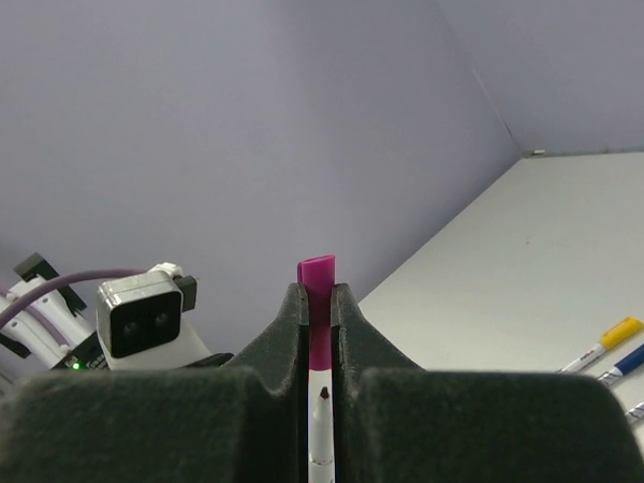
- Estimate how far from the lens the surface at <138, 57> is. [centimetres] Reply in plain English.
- From where the picture was taken, the surface at <138, 57> is about 68.4 centimetres away.
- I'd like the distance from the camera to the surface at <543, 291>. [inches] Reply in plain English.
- Along the camera's viewing axis, the surface at <543, 291> is 20.5 inches out.
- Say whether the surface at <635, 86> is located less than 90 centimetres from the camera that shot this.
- Yep.
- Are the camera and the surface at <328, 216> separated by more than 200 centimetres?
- Nope.
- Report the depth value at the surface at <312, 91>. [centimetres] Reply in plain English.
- From the lens, the surface at <312, 91> is about 76.5 centimetres away.
